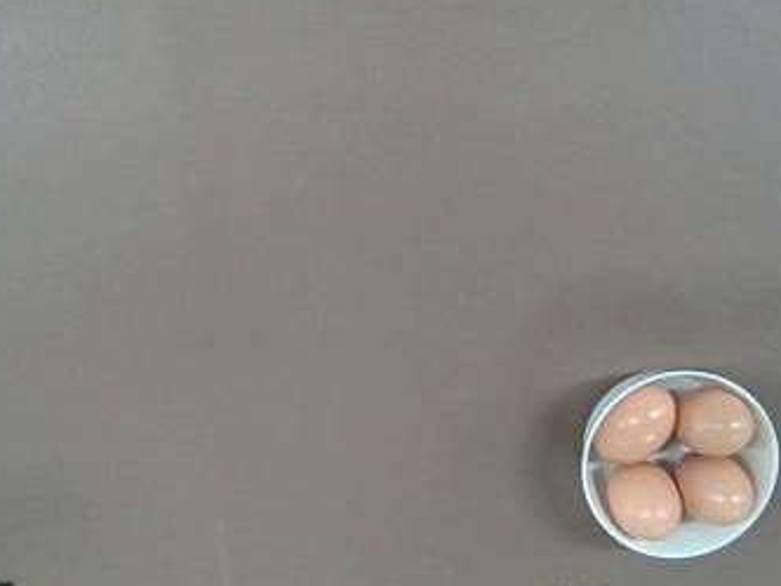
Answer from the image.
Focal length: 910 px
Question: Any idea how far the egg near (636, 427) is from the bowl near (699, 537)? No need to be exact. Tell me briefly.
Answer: About 9cm, straight-line.

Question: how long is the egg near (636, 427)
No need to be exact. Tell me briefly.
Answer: Probably 5cm.

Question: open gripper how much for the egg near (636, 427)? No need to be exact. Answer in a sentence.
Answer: I'd put it at 4cm.

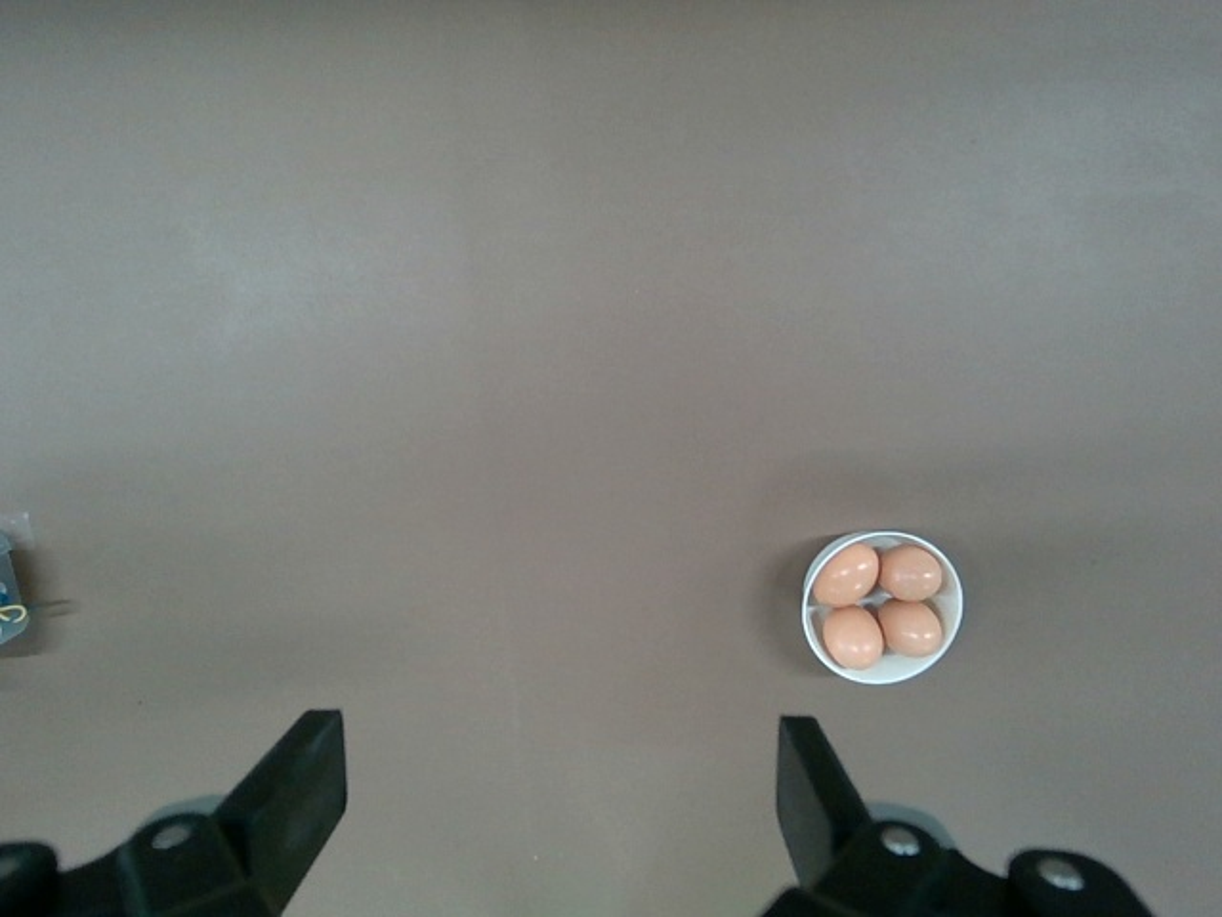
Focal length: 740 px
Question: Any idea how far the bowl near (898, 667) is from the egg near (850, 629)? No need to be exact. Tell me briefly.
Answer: About 5cm, straight-line.

